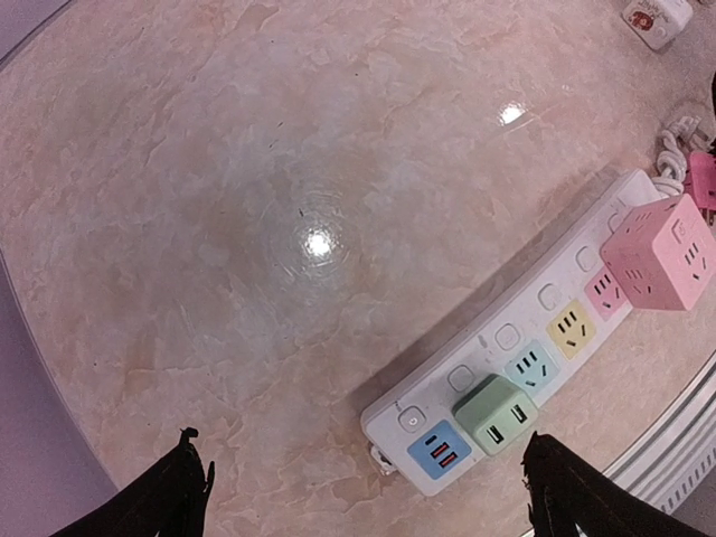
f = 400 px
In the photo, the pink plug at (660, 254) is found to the right of the gripper.
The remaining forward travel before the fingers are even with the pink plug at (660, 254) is 11.6 cm.
